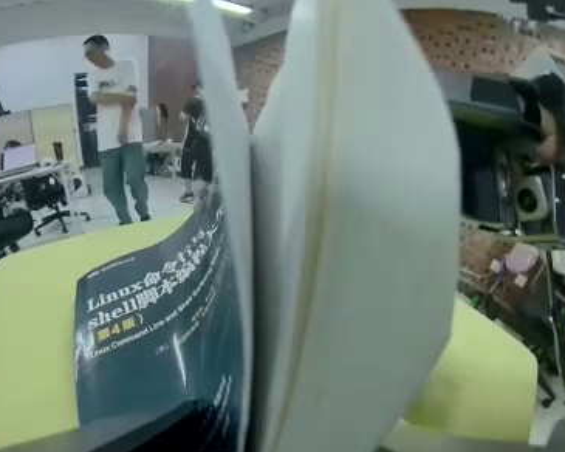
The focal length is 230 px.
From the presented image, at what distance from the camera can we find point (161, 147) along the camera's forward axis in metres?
3.960

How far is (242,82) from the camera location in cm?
379.9

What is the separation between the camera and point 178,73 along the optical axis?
5018mm

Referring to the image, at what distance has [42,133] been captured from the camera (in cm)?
330.6

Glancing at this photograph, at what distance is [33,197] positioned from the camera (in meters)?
1.653

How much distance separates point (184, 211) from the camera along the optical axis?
9.193 ft

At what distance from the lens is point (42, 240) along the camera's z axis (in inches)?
64.47
